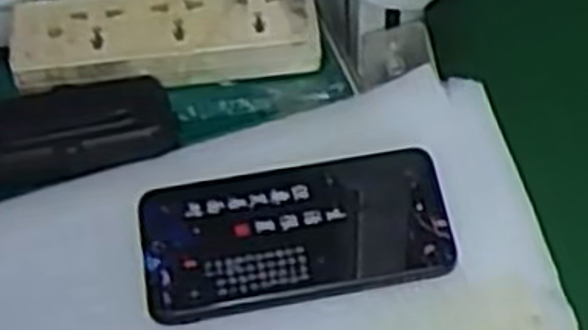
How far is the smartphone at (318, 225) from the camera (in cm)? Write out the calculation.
Edges: (142, 265), (447, 211)
True size parallel to the image plane ≈ 16.1 cm
Size in the image = √((447 - 142)² + (265 - 211)²) = 310 px
Focal length ≈ 1080 px
Distance from the camera = focal length · true size / size in the image = 1080 · 16.1 / 310 = 56.1 cm
